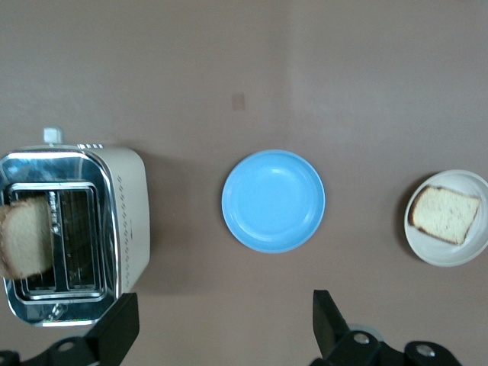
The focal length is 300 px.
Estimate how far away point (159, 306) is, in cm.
60.5
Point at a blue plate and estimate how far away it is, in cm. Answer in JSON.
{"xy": [273, 194], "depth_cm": 58.1}
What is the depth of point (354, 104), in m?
0.572
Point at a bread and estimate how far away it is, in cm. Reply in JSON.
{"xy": [443, 213], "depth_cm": 59.5}
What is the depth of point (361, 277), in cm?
62.5
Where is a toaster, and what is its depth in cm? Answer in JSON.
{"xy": [92, 184], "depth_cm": 38.5}
